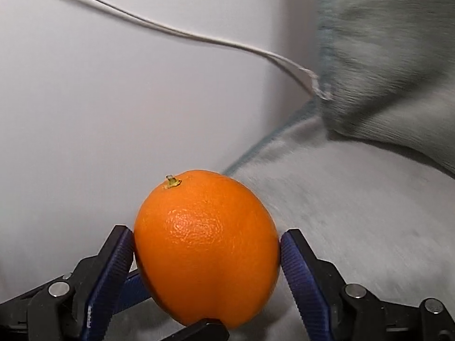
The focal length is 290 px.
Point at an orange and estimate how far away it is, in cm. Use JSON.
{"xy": [205, 236], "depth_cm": 10.4}
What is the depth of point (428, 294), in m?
0.096
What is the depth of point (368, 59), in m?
0.145
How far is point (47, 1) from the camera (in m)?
0.163
